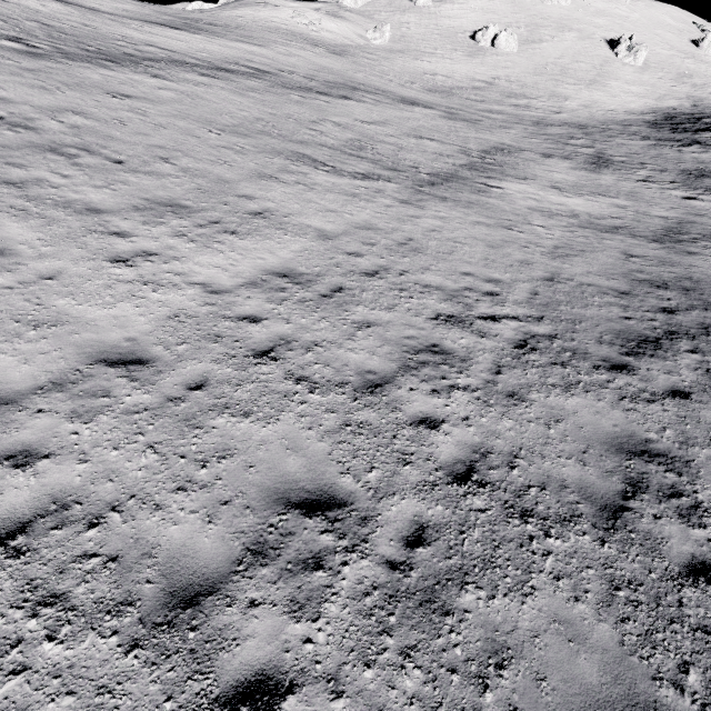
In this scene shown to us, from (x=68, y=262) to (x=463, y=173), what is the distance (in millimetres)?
17342

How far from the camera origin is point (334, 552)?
442 cm

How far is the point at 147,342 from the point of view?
6.46 metres

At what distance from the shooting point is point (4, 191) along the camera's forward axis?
8.59 m

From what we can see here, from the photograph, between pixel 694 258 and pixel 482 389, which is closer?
pixel 482 389

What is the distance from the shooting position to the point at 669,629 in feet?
13.9

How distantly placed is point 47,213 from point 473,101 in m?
49.3

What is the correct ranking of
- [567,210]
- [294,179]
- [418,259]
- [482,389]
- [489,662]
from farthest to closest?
1. [567,210]
2. [294,179]
3. [418,259]
4. [482,389]
5. [489,662]

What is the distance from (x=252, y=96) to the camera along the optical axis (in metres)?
19.8

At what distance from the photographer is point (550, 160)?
23.6 meters

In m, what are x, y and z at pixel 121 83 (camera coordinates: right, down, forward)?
(-10.60, -12.31, 16.11)

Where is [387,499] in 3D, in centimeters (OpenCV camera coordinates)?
(45, 204, 504)

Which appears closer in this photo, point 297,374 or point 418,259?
point 297,374

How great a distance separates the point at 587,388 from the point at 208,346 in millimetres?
7660

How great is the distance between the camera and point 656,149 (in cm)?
3177

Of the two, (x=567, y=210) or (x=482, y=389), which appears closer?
(x=482, y=389)

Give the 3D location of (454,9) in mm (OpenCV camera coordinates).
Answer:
(18826, -65525, 67312)

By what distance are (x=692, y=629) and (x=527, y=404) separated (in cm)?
355

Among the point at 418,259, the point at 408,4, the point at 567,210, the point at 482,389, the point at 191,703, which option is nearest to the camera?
the point at 191,703

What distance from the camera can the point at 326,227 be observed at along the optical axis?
36.3 ft

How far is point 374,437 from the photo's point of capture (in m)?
5.78

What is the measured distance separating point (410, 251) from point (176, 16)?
5083cm

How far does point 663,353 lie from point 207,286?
1097 cm
